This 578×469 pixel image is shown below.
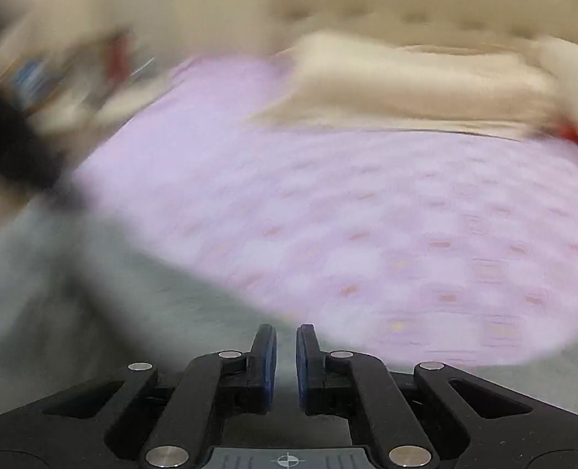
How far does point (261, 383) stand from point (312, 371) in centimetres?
1.4

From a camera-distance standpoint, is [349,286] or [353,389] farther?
[349,286]

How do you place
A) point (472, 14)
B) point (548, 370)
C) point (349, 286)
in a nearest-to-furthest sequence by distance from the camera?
point (548, 370), point (349, 286), point (472, 14)

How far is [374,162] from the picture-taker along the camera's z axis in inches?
21.88

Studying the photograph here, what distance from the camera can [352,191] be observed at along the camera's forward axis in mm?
483

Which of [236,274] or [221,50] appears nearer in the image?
[236,274]

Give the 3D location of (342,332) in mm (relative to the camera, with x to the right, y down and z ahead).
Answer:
(39, 72, 297)

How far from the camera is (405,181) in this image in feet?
1.669

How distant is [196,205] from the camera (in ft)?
1.527

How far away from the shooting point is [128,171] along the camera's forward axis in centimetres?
56.3

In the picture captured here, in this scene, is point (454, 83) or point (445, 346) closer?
point (445, 346)

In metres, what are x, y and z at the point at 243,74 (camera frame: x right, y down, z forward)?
(-0.121, -0.431, 1.052)

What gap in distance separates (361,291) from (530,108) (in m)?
0.624

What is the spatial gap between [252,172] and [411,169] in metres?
0.213

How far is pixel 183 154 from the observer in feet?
1.981

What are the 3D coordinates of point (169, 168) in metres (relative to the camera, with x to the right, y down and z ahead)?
(-0.170, -0.095, 0.567)

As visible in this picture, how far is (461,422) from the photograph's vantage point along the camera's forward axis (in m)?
0.064

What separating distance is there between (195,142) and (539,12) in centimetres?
98.1

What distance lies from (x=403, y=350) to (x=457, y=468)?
0.237 metres

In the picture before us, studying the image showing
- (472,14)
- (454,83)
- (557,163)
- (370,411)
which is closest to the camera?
(370,411)

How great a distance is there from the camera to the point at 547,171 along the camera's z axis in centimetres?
55.1

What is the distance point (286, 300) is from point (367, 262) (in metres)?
0.086

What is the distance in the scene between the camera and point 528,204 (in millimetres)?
459
